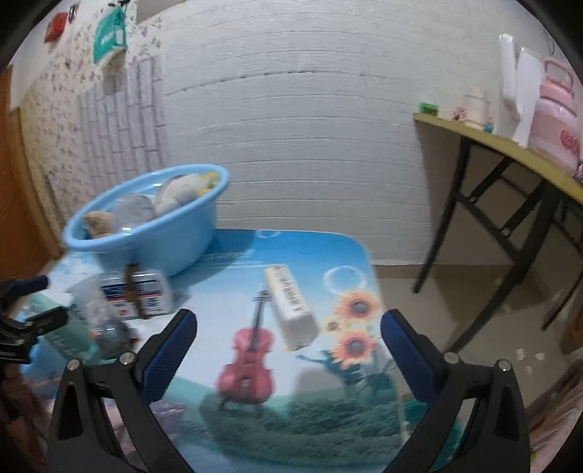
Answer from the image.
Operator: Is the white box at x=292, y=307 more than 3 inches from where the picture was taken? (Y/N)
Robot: Y
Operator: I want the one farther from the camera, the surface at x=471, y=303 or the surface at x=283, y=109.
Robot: the surface at x=471, y=303
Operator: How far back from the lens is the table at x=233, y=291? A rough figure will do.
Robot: about 9 inches
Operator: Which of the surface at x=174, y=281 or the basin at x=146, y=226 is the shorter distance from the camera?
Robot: the basin at x=146, y=226
